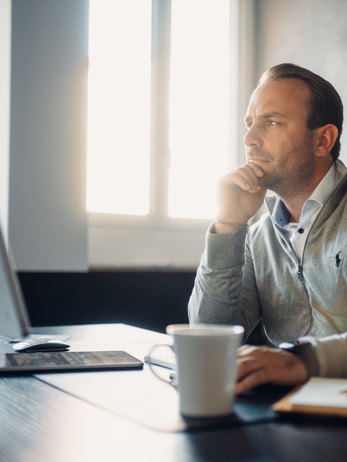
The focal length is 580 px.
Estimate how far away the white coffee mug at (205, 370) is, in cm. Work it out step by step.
Edges: (205, 324), (205, 418)
Real size ≈ 10.7 cm
Apparent size = 418 - 324 = 94 px
Distance from the camera = focal length · real size / apparent size = 580 · 10.7 / 94 = 66.0 cm
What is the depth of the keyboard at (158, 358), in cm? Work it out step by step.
Edges: (144, 356), (176, 365)
Real size ≈ 5.9 cm
Apparent size = √((176 - 144)² + (365 - 356)²) = 33 px
Distance from the camera = focal length · real size / apparent size = 580 · 5.9 / 33 = 103.7 cm
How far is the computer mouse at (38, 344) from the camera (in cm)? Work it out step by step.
Edges: (12, 346), (68, 344)
Real size ≈ 11.2 cm
Apparent size = √((68 - 12)² + (346 - 344)²) = 56 px
Distance from the camera = focal length · real size / apparent size = 580 · 11.2 / 56 = 116.0 cm
